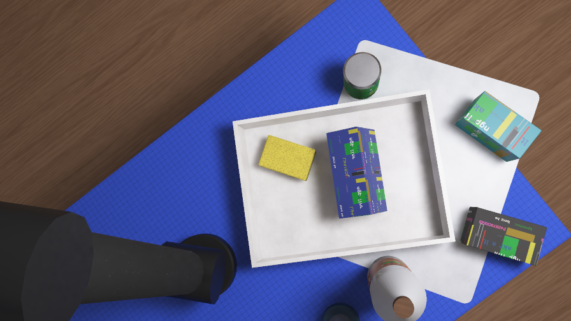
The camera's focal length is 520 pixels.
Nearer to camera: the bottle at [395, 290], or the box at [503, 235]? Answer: Of the box at [503, 235] and the bottle at [395, 290], the one nearer the lens is the bottle.
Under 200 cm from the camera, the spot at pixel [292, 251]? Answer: yes
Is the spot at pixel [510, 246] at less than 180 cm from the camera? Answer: yes
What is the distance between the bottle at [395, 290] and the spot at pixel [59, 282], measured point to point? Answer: A straight line from the bottle at [395, 290] to the spot at pixel [59, 282] would be 52.2 cm long.
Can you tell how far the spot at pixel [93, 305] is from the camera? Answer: The depth of the spot at pixel [93, 305] is 114.7 cm.
